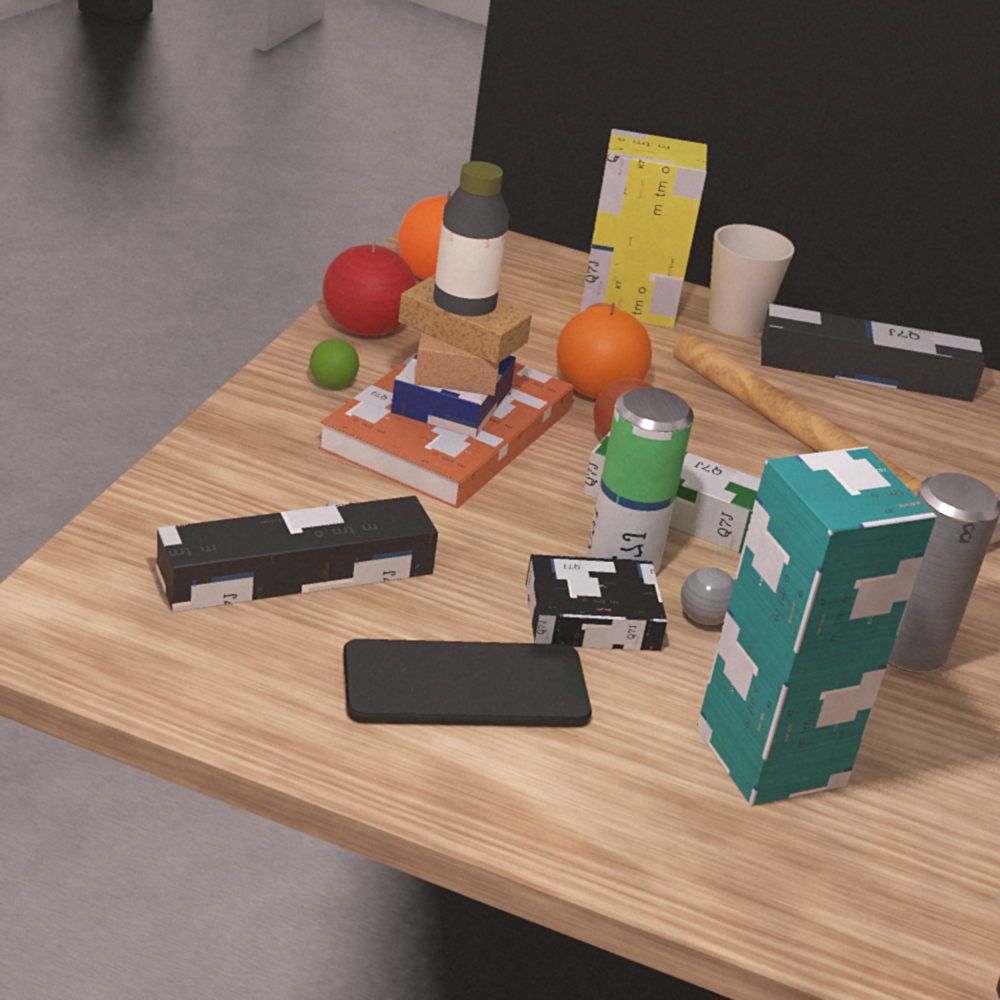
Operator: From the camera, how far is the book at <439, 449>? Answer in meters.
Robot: approx. 1.26 m
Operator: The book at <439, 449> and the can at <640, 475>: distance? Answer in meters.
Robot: approx. 0.19 m
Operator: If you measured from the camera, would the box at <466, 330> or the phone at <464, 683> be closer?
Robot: the phone
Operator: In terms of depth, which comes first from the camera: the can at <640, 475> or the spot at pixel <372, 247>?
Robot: the can at <640, 475>
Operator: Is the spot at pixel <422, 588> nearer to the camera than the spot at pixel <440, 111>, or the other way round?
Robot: the spot at pixel <422, 588>
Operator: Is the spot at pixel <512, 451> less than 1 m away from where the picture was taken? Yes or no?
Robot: no
